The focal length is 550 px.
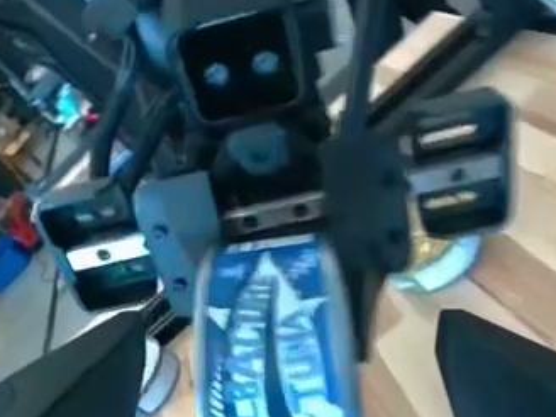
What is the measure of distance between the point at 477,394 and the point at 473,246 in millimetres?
353

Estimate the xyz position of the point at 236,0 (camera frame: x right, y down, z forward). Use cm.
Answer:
(-1.4, -7.0, 18.9)

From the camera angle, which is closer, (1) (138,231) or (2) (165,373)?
(1) (138,231)

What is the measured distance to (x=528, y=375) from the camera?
7.9 centimetres

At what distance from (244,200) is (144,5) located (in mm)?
101

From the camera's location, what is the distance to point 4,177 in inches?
176.15

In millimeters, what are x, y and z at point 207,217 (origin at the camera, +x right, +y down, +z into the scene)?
(-25, 3, 190)

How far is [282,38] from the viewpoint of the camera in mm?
189

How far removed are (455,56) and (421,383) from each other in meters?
0.379

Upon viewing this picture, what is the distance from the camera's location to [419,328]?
419 mm

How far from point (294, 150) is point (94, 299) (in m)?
0.103

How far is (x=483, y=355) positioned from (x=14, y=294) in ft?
15.134

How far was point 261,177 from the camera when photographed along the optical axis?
210 millimetres

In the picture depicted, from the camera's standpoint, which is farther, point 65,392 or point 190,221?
point 190,221

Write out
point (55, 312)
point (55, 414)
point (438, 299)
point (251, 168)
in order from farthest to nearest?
1. point (55, 312)
2. point (438, 299)
3. point (251, 168)
4. point (55, 414)

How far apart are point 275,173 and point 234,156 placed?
1.7cm

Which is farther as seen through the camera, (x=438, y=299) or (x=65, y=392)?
(x=438, y=299)

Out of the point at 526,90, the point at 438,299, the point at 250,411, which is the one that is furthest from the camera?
the point at 526,90

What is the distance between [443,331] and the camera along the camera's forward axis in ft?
0.347

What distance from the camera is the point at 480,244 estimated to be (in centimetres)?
43.6

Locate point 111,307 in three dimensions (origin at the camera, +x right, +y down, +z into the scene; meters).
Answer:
(-0.071, 0.042, 0.228)

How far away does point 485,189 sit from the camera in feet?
0.693

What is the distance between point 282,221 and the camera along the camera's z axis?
203 mm
